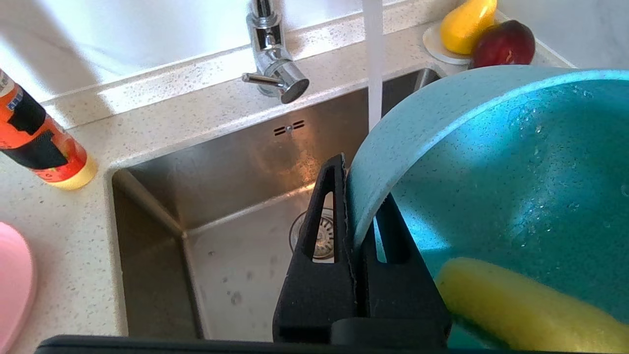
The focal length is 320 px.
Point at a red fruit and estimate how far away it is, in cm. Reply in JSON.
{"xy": [503, 42], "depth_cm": 40.4}
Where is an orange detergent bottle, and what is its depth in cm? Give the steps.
Pixel: (39, 147)
Edge pixels: (11, 159), (52, 118)
Size in pixels = sqrt((52 - 11)^2 + (159 - 118)^2) = 58 px
True size ≈ 5.6 cm
Distance = focal length * true size / size in pixels = 320 * 5.6 / 58 = 30.9 cm
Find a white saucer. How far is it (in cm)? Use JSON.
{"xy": [432, 46], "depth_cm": 51.3}
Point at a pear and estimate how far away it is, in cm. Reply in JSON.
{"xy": [467, 19], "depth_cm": 44.9}
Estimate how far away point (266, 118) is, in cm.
46.2
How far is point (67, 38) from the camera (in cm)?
37.4
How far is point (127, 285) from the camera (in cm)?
34.7
